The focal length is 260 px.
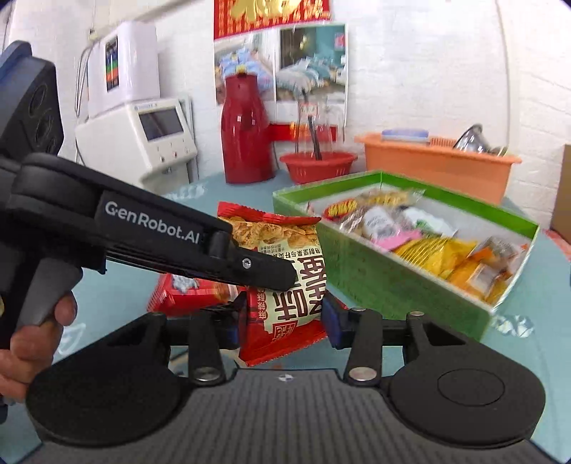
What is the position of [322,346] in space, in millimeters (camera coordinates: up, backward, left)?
(-93, -201, -29)

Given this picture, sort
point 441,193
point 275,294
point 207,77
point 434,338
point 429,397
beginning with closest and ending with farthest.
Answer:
point 429,397 → point 434,338 → point 275,294 → point 441,193 → point 207,77

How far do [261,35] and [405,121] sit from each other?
458 millimetres

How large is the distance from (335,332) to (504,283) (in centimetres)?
20.8

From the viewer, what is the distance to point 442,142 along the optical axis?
558 millimetres

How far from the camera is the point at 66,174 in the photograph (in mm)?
57

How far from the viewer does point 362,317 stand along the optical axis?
0.088 metres

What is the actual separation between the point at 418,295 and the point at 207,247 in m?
0.150

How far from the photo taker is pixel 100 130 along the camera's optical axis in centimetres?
66.3

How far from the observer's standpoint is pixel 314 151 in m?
0.638

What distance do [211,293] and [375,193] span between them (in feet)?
0.824

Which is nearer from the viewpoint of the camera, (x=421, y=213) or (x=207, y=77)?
(x=421, y=213)

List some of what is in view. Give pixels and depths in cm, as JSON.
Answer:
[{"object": "red snack bag", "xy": [304, 298], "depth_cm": 13.0}, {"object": "red thermos", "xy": [246, 132], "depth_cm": 62.5}]

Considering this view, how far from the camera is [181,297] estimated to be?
0.756 feet

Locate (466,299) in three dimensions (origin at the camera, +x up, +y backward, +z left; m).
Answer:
(-0.042, -0.133, -0.111)

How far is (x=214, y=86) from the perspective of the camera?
0.724 m

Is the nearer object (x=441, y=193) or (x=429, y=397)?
(x=429, y=397)

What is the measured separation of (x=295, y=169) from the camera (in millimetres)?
587
